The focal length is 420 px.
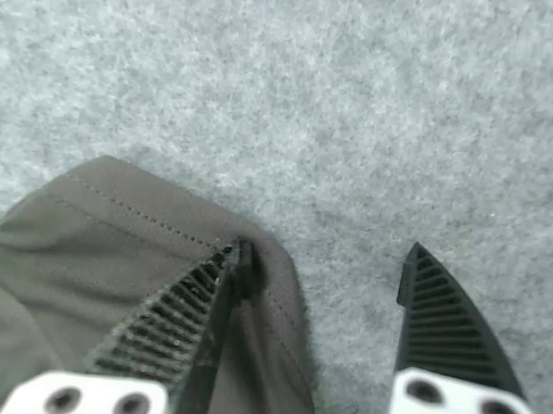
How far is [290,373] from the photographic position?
12.7 centimetres

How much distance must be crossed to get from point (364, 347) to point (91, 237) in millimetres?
87

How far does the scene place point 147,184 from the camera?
4.79 inches

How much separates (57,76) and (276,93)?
0.206 feet

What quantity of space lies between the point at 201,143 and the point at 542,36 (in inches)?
3.74

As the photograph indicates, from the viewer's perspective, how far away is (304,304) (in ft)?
0.416

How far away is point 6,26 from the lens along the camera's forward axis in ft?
0.388

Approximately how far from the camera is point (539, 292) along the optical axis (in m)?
0.121

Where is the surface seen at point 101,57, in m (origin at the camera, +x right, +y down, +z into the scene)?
(-0.049, -0.042, 0.118)

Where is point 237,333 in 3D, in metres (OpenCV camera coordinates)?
(-0.012, 0.038, 0.126)

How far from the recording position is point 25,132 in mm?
123

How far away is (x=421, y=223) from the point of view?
4.71 inches

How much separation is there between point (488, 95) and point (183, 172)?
86 millimetres

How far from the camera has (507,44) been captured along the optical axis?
0.361ft

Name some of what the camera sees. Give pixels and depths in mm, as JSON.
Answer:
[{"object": "dark shirt", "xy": [84, 249], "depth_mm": 124}]
